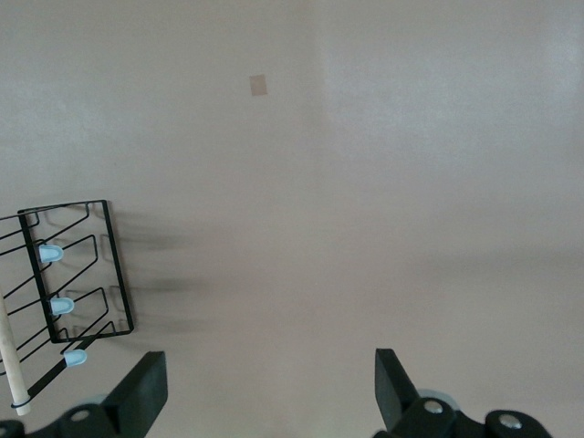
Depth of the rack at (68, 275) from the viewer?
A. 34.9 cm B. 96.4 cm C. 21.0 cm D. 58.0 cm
D

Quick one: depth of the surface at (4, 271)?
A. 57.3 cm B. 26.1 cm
A

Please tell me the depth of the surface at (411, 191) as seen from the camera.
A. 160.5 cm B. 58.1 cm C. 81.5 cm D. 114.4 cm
B

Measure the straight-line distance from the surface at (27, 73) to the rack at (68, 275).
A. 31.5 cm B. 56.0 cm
A

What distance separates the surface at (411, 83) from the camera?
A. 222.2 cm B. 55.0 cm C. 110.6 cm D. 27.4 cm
B

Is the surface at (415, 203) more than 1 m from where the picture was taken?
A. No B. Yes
A

